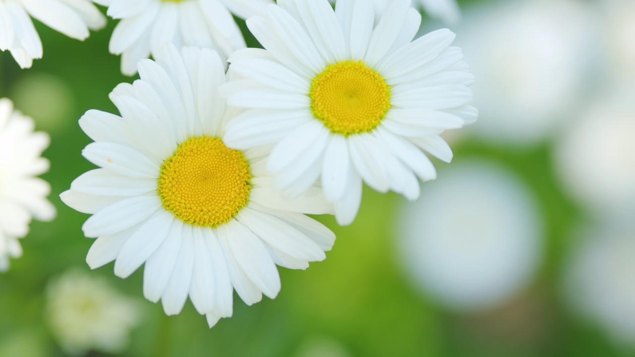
### open gripper how much for the white petal located at <281, 235>? Measure in mm. Digits only.
4

### Before the grasp: does the white daisy flower located at <188, 194> fit within a 17 millimetres grip aperture? (Y/N)
N

### What would a ruler say the white petal located at <281, 235> is, lengthwise? Measure in mm. Digits only.
15

### I'm curious how wide the yellow pollen disc located at <205, 182> is. Measure in mm. Digits only.
15

